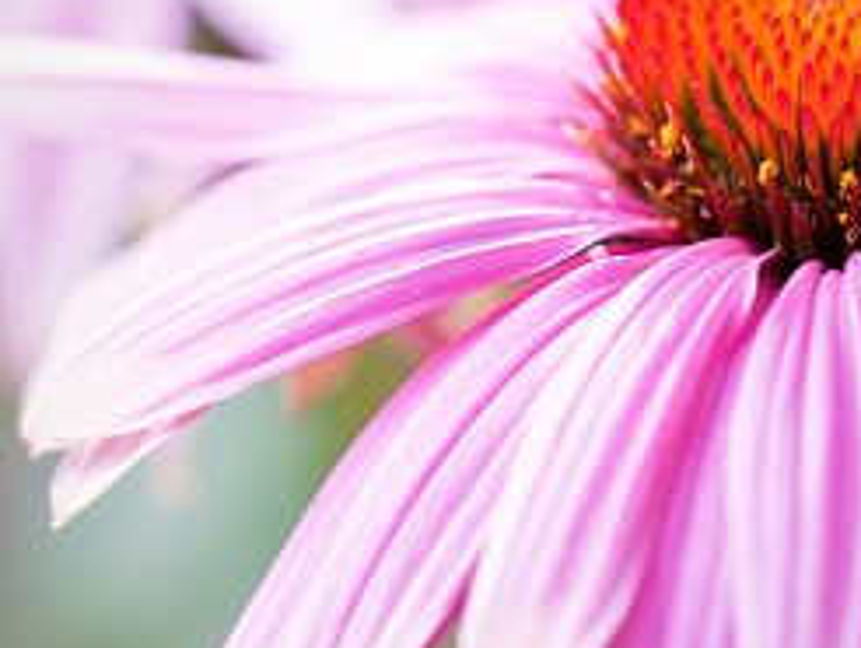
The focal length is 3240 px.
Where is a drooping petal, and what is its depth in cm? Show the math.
Pixel: (313, 267)
Edges: (33, 380), (593, 162)
Apparent span = sqrt((593 - 33)^2 + (380 - 162)^2) = 601 px
Physical span: about 3.7 cm
Depth = focal length * physical span / apparent span = 3240 * 3.7 / 601 = 19.9 cm
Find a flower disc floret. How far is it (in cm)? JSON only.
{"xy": [834, 82], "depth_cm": 20.5}
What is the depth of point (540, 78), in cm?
22.5
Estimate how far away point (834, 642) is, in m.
0.169
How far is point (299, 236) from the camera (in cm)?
20.3
